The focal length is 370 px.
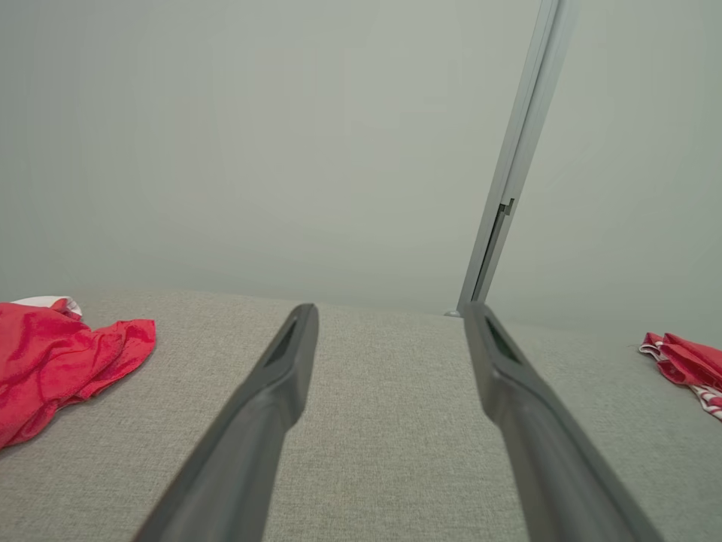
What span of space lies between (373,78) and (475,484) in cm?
61.7

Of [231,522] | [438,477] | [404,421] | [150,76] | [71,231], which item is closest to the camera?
[231,522]

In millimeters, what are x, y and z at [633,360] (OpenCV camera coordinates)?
(359, 117, 442)

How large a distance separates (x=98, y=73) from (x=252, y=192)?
0.290 metres

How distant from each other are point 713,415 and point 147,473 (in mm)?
519

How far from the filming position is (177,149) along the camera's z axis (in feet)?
2.189

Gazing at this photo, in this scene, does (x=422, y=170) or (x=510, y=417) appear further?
(x=422, y=170)

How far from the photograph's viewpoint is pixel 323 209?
713 millimetres

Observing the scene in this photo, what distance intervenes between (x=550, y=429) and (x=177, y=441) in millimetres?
263

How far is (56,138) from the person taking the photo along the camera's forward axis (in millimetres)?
655

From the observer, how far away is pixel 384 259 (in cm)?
75.2

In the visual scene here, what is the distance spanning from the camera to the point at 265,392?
2.91 inches

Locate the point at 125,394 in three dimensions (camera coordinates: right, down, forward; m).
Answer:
(-0.179, 0.095, 0.290)

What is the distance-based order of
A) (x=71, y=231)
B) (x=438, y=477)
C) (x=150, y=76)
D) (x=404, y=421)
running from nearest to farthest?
(x=438, y=477)
(x=404, y=421)
(x=150, y=76)
(x=71, y=231)

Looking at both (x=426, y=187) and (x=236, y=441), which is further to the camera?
(x=426, y=187)

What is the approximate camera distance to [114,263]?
741 millimetres

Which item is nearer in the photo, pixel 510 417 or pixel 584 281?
pixel 510 417

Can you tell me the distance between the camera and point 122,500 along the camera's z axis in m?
0.215

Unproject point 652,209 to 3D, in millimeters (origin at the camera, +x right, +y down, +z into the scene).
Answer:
(618, -132, 719)

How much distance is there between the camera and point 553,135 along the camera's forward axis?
67.3 cm

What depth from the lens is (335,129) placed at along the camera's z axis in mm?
663

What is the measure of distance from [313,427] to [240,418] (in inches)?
8.91

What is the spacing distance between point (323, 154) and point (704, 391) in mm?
652
